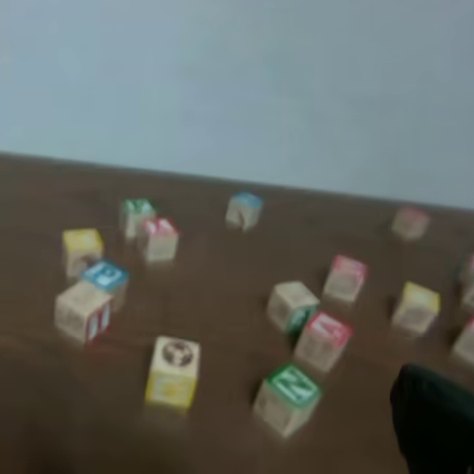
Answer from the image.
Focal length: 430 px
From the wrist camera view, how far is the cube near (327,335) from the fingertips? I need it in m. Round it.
0.26 m, roughly.
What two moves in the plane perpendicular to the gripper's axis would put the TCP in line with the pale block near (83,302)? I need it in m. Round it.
Move 0.07 m to the left and 0.11 m down.
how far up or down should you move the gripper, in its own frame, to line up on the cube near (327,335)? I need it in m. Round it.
For the arm to point straight at the cube near (327,335), its up/down shift in the gripper frame is 0.14 m down.
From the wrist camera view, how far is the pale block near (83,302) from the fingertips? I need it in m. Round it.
0.23 m, roughly.
